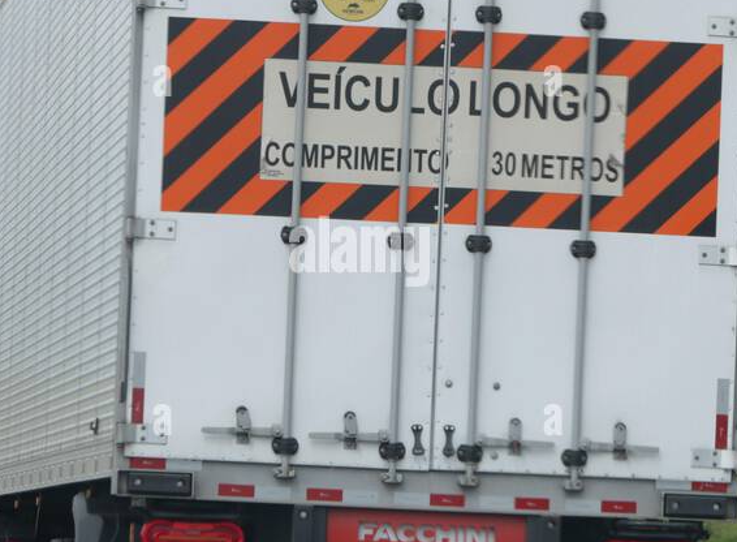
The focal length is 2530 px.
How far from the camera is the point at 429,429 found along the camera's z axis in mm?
12107

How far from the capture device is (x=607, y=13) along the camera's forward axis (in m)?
12.4

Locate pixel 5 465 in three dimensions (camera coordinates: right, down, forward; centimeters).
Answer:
(-247, 132, 1714)

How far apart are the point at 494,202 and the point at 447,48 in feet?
2.56

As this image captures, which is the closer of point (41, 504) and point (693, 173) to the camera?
point (693, 173)

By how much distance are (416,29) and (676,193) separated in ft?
4.94

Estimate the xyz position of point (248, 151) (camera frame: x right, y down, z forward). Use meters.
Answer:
(-0.58, -0.57, 12.12)

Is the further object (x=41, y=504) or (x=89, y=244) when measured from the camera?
(x=41, y=504)

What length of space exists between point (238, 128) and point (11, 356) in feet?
18.4

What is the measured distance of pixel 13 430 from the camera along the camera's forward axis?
55.3 ft

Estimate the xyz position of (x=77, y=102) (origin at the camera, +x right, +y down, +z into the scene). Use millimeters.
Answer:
(-1652, -957, 14348)

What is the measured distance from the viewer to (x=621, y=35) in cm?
1240

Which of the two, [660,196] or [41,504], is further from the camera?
[41,504]

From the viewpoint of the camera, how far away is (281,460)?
473 inches

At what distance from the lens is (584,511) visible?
12.2 metres

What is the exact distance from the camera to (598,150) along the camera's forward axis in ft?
40.4

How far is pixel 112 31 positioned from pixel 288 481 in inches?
103

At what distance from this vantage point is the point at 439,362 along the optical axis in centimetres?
1214

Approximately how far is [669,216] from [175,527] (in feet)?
9.35

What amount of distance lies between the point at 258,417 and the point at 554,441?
1437 millimetres

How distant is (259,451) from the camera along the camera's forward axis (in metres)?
12.0
